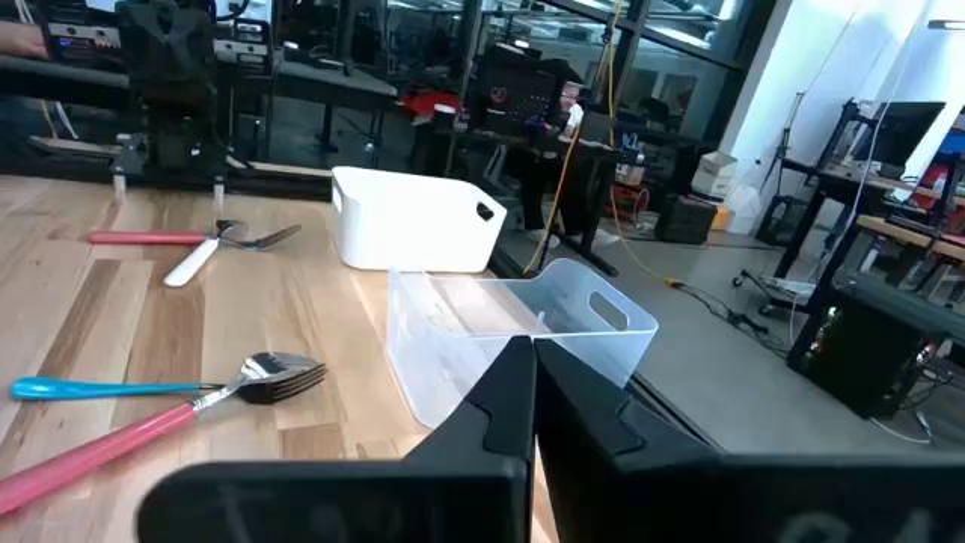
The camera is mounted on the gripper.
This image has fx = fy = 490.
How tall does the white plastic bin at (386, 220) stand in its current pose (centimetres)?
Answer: 7.9cm
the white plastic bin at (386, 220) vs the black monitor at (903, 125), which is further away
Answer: the black monitor
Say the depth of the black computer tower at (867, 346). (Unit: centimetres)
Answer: 232.1cm
